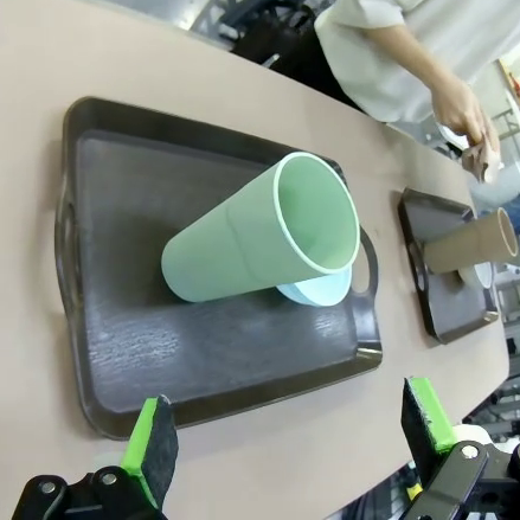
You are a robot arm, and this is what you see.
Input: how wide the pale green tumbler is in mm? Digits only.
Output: 71
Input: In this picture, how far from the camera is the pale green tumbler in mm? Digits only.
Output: 330
